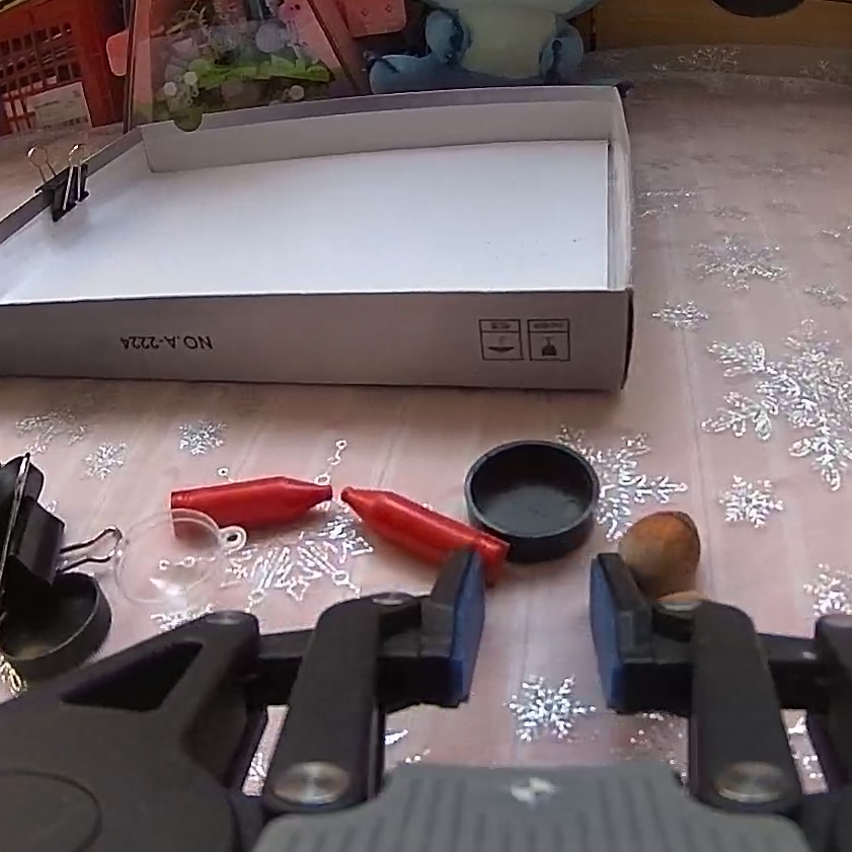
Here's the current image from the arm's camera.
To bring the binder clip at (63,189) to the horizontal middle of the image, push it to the right.
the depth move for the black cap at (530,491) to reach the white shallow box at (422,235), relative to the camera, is farther
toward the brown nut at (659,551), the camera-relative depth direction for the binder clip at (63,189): closer
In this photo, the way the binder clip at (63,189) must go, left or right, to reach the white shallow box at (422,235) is right.
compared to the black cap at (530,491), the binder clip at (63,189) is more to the left in this shot.
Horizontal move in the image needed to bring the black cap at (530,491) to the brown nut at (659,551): right.
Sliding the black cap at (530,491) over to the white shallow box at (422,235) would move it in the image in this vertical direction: up.
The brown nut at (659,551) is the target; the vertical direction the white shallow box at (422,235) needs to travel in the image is down.
